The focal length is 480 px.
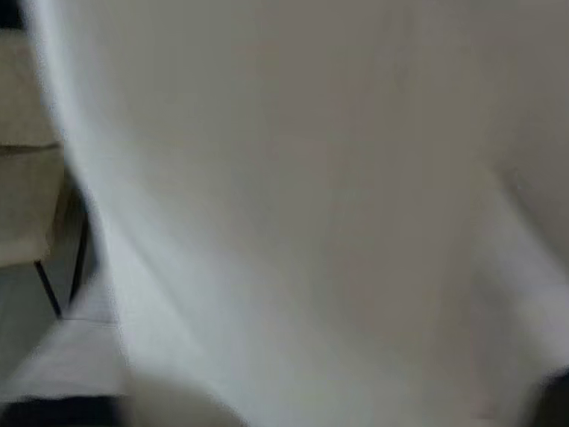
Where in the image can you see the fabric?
(324, 212)

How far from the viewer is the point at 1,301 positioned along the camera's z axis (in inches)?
68.29

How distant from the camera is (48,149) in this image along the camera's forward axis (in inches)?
71.17

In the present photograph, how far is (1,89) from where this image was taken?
5.483 ft

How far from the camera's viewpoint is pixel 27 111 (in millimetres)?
1724

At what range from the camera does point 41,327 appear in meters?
1.66

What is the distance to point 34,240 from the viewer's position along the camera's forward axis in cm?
142.6

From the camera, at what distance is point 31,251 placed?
141.9 centimetres
